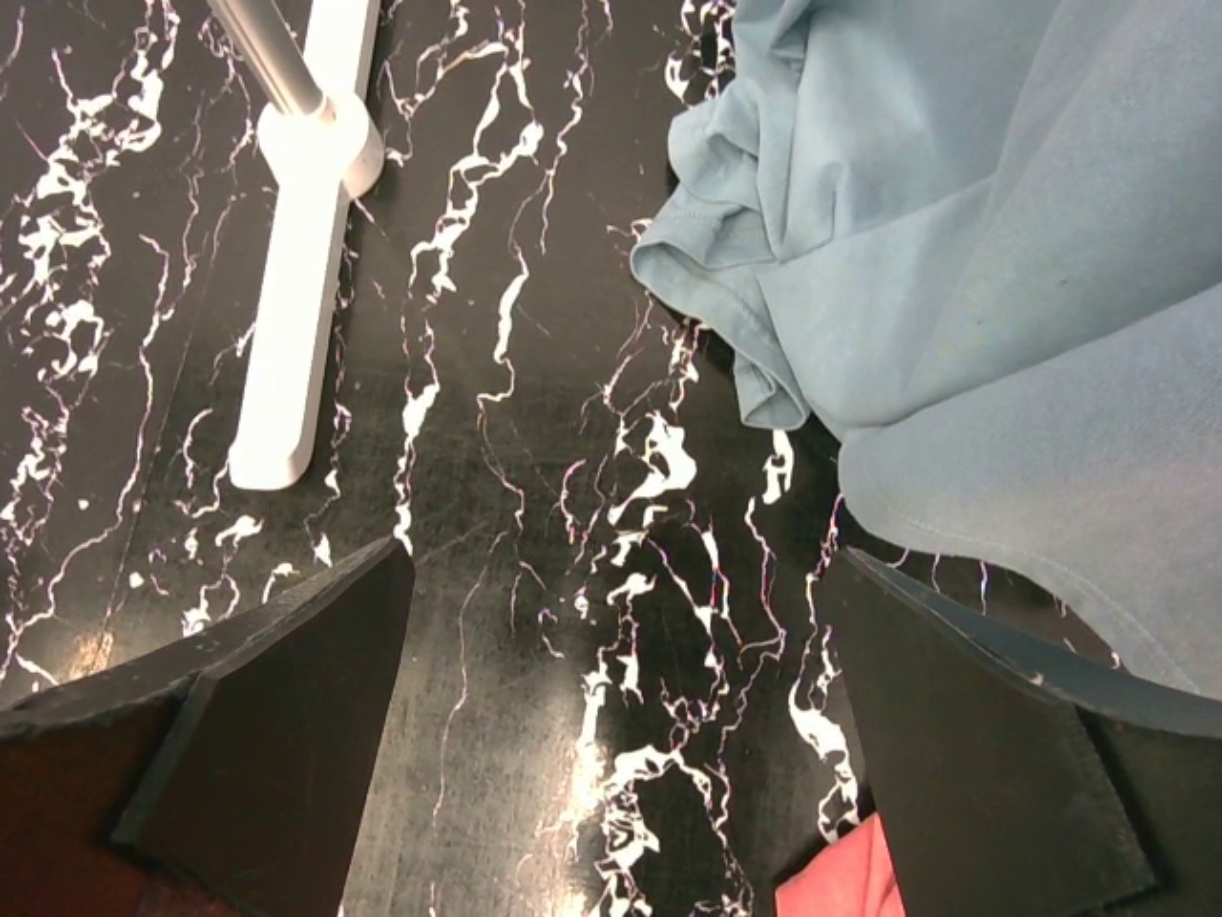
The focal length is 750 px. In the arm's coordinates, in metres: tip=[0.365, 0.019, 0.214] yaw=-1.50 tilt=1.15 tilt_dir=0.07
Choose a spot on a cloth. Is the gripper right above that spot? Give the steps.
Cloth: pixel (944, 211)
Going straight down, the gripper lands at: (625, 632)
Error right in the image ≈ 0.127 m
Error up in the image ≈ 0.149 m
Image right, in the arm's axes = (cos(yaw), sin(yaw)) = (cos(-1.50), sin(-1.50)) = (0.071, -0.997)
Image up, in the arm's axes = (-sin(yaw), cos(yaw)) = (0.997, 0.071)
Move = error right × image right + error up × image up = 0.127 × (0.071, -0.997) + 0.149 × (0.997, 0.071) = (0.158, -0.116) m
Goal = tip + move = (0.365, 0.019) + (0.158, -0.116) = (0.523, -0.097) m
Length of the move = √(0.158² + (-0.116)²) = 0.196 m
Lined up (within 0.02 m)? 0.196 ≥ 0.02, so no
